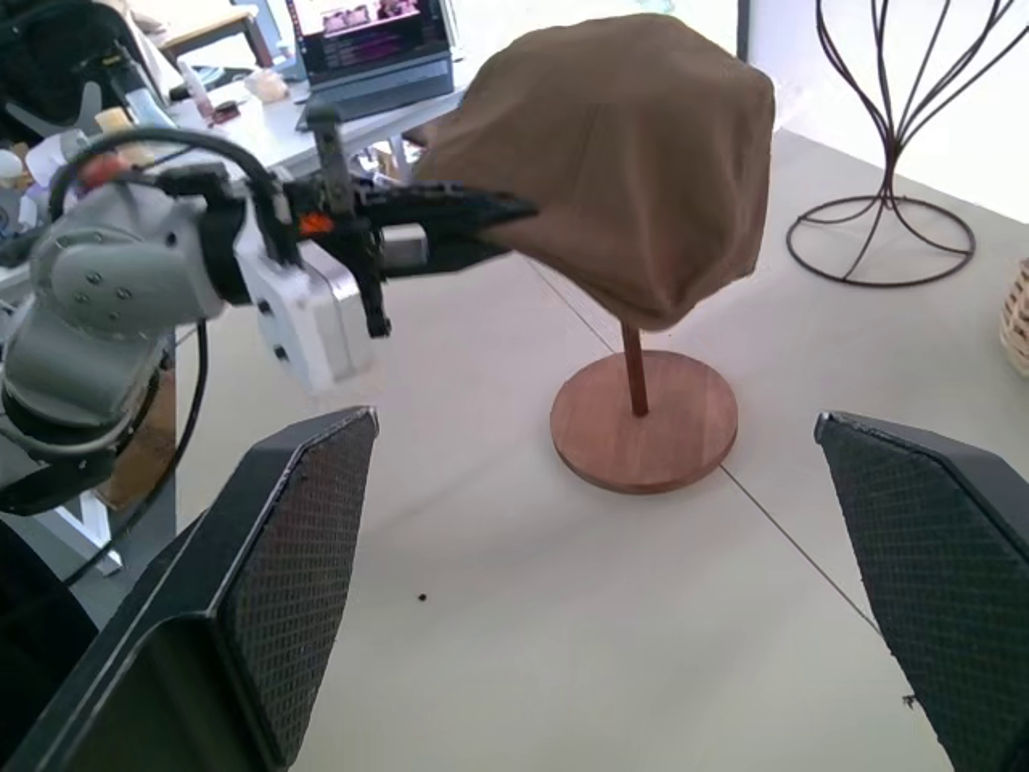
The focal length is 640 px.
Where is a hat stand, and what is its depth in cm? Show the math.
Pixel: (645, 422)
Endpoints: (568, 383), (721, 461)
Apparent size = √((721 − 568)² + (461 − 383)²) = 172 px
True size ≈ 13.8 cm
Depth = focal length × true size / apparent size = 640 × 13.8 / 172 = 51.3 cm
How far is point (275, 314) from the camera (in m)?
0.240
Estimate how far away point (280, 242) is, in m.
0.240
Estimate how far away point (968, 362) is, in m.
0.472
